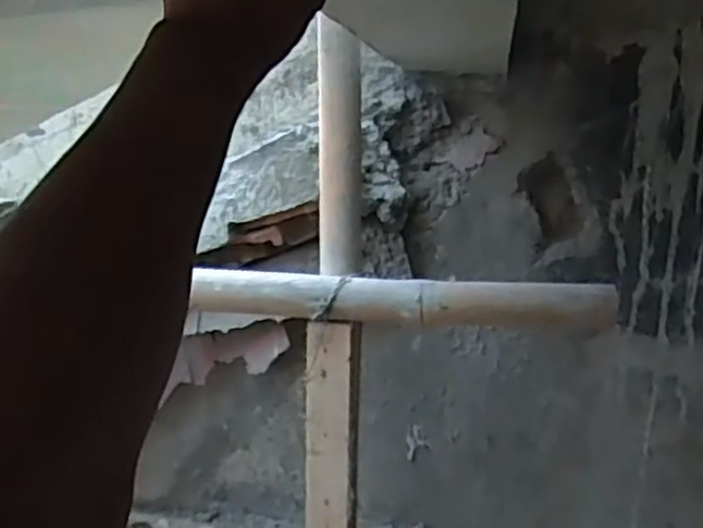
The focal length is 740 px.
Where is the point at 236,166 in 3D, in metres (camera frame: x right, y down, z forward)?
(-0.182, -0.155, 1.181)

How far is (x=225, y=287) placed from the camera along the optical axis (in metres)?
1.024

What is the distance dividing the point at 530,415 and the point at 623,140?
0.484 m

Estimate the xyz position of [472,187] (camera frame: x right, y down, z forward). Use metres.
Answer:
(0.202, -0.126, 1.234)

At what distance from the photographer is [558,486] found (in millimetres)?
1285

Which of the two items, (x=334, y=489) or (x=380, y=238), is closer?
(x=334, y=489)

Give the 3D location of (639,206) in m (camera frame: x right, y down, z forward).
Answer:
(0.464, -0.092, 1.189)

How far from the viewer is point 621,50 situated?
115.4cm

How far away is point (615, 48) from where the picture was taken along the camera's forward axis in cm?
115.3

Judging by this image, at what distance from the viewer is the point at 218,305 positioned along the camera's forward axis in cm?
101.2

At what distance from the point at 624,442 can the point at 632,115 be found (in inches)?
21.42

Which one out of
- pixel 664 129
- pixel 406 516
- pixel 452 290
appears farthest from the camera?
pixel 406 516

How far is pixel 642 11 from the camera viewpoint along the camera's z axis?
1.127 meters

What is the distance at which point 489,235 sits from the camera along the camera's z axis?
48.56 inches

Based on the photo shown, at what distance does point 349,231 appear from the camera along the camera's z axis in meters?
1.064

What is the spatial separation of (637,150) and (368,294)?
1.702ft

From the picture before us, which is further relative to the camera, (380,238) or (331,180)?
(380,238)

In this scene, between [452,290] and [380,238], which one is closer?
[452,290]

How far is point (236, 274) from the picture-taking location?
103.9cm

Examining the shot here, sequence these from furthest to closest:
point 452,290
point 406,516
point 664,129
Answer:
1. point 406,516
2. point 664,129
3. point 452,290

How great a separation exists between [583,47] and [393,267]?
0.460m

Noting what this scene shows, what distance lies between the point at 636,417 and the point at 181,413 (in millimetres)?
814

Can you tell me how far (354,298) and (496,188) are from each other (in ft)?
1.201
